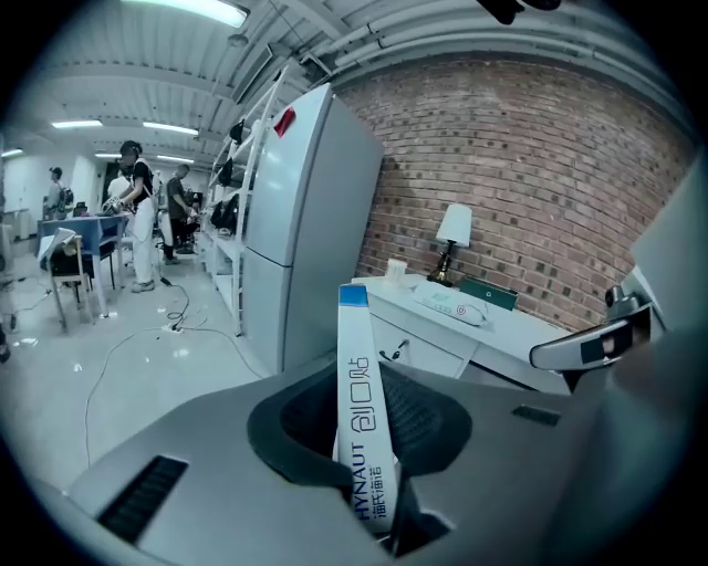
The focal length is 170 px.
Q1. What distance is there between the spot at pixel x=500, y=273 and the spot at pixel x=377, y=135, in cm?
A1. 129.1 cm.

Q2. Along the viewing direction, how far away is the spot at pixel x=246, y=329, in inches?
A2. 43.7 in.

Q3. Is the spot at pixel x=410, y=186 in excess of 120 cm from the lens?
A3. No.

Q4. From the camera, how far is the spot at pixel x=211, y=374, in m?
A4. 0.761 m.

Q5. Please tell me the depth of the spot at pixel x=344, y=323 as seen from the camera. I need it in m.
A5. 0.107 m.

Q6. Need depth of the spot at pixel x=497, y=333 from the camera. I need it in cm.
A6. 30.1 cm.

